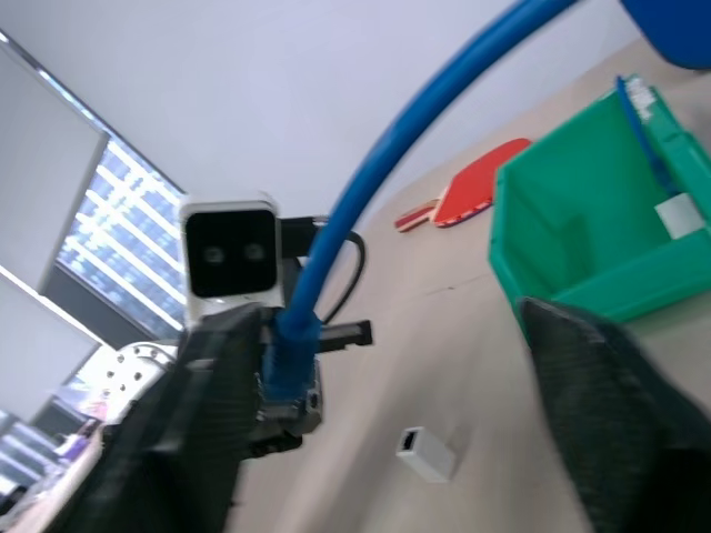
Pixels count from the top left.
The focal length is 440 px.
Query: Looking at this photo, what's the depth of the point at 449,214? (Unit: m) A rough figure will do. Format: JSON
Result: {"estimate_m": 0.56}
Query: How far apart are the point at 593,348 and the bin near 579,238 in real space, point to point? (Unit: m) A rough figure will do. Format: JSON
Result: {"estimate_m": 0.28}
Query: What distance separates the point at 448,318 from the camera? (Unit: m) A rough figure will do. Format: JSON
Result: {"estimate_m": 0.40}
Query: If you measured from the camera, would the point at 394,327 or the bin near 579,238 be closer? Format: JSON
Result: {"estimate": "bin near 579,238"}
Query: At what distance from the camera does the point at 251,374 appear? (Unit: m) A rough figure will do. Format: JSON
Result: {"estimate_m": 0.09}
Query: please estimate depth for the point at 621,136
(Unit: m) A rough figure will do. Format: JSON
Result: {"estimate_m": 0.31}
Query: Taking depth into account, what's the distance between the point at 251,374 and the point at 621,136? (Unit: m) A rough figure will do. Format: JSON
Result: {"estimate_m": 0.33}
